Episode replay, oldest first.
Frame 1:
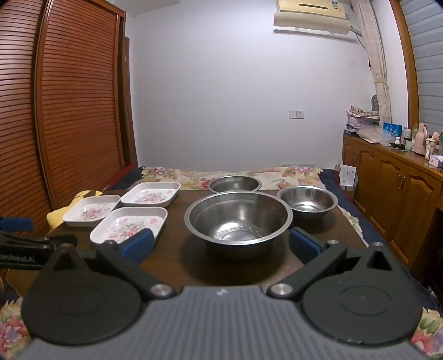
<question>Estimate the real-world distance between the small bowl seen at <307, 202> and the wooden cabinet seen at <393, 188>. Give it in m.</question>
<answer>1.274m.</answer>
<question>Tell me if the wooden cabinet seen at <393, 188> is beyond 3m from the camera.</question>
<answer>Nope.</answer>
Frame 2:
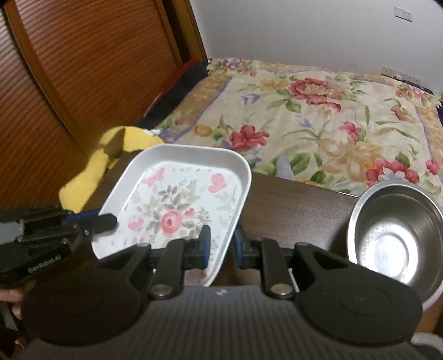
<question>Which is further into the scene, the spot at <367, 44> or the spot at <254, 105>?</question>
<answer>The spot at <367, 44>.</answer>
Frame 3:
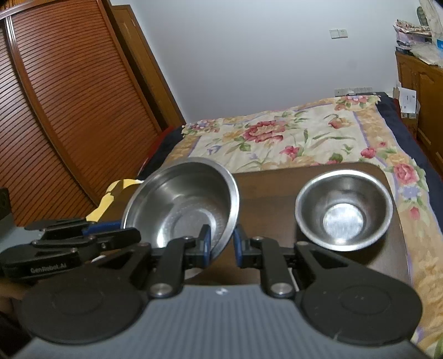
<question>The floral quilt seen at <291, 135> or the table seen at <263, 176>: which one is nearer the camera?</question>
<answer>The table.</answer>
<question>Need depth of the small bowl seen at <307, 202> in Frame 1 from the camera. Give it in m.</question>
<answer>0.444m.</answer>
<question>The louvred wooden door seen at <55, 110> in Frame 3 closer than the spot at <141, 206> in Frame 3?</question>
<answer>Nope.</answer>
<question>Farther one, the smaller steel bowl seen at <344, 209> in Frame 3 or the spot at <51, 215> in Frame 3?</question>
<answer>The spot at <51, 215> in Frame 3.</answer>
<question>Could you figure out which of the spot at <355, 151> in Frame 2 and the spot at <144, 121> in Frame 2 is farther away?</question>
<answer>The spot at <144, 121> in Frame 2.</answer>
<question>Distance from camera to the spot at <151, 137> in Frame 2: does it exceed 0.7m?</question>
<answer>Nope.</answer>
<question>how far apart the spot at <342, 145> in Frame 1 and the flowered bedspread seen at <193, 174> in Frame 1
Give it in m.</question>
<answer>1.760m.</answer>
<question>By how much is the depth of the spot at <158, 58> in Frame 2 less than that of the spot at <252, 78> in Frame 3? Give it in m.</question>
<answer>1.008m.</answer>
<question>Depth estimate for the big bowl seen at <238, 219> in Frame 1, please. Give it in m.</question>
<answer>0.397m.</answer>
